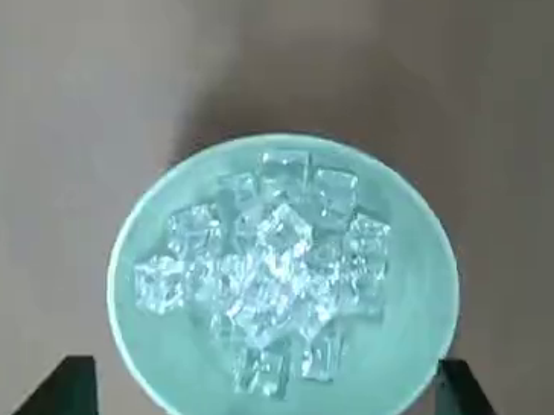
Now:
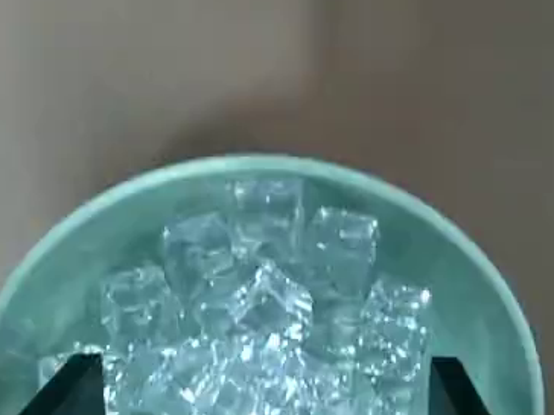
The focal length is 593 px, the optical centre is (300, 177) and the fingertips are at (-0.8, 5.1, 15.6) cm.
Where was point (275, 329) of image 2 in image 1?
[287, 246]
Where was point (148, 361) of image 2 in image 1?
[207, 273]
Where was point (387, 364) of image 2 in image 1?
[361, 274]
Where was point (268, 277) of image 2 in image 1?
[286, 217]
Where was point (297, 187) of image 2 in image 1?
[304, 155]
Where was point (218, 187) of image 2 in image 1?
[252, 155]
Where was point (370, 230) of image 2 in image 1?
[352, 183]
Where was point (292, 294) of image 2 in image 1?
[299, 226]
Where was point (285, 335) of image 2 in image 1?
[294, 249]
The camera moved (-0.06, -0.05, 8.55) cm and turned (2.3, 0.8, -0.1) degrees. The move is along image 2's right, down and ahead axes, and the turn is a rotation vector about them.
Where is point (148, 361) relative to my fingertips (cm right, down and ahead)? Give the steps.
In image 1: (207, 273)
Lens distortion: small
Corrected for the turn = (207, 273) rotated by (-2.3, -0.8, 0.1) degrees = (198, 298)
Parallax in y = 298 − 361 = -63 px
Pixels from centre = 298 − 177 = 121 px
Depth = (focal length × move down − pixels from centre × move ahead) ÷ parallax = (593 × (-0.05) − 121 × 8.55) ÷ (-63) = (-29.65 − 1034.55) ÷ (-63) = -1064.2 ÷ (-63) = 16.9 cm
Right of the camera = (x − centre x) × depth ÷ focal length = (148 − 300) × 16.9 ÷ 593 = -4.3 cm
Down from the camera = (y − centre y) × depth ÷ focal length = (361 − 177) × 16.9 ÷ 593 = 5.2 cm
From the fingertips = (right, down, depth) − fingertips = (-4.3, 5.2, 16.9) − (-0.8, 5.1, 15.6) = (-3.5, 0.1, 1.3) cm
Would the fingertips close on that exact spot? maybe
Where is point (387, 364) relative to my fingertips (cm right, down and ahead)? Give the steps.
In image 1: (361, 274)
Lens distortion: small
Corrected for the turn = (361, 274) rotated by (-2.3, -0.8, 0.1) degrees = (353, 299)
Parallax in y = 299 − 364 = -65 px
Pixels from centre = 299 − 177 = 122 px
Depth = (focal length × move down − pixels from centre × move ahead) ÷ parallax = (593 × (-0.05) − 122 × 8.55) ÷ (-65) = (-29.65 − 1043.1) ÷ (-65) = -1072.75 ÷ (-65) = 16.5 cm
Right of the camera = (x − centre x) × depth ÷ focal length = (387 − 300) × 16.5 ÷ 593 = 2.4 cm
Down from the camera = (y − centre y) × depth ÷ focal length = (364 − 177) × 16.5 ÷ 593 = 5.2 cm
From the fingertips = (right, down, depth) − fingertips = (2.4, 5.2, 16.5) − (-0.8, 5.1, 15.6) = (3.2, 0.1, 0.9) cm
Would the fingertips close on that exact spot? maybe
